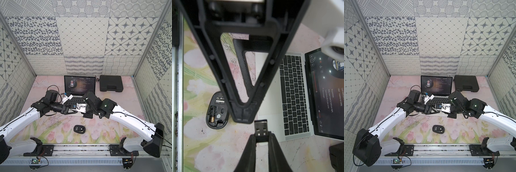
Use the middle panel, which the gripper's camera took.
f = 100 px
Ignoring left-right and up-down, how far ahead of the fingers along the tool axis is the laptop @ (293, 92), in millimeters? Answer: 250 millimeters.
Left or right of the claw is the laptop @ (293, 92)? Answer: Right.
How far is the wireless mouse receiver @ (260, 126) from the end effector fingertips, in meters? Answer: 0.015 meters.
